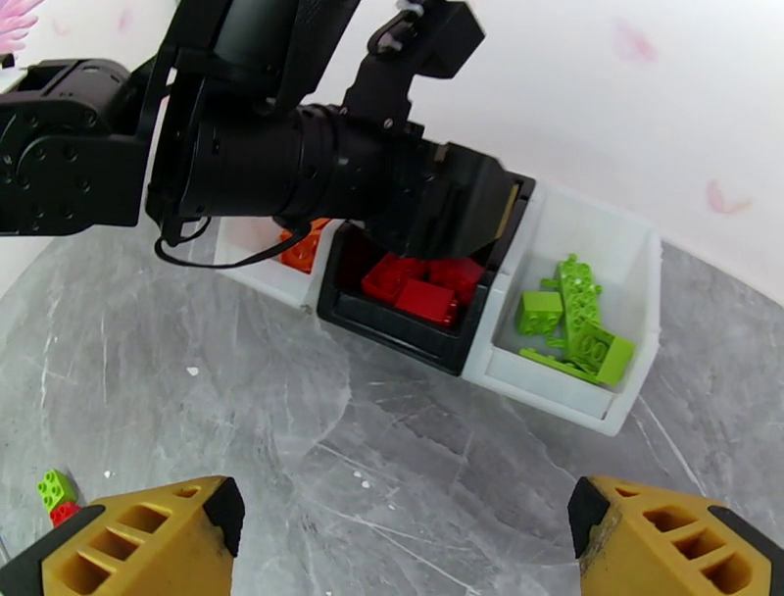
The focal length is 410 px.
- Looking at a transparency of this image from the side where it reads correctly, is the white bin at (616, 243) to the left or right?
= right
- A person stands in front of the camera, facing it. Which of their hands, left or right, is nearer to the white bin at (616, 243)?
= left
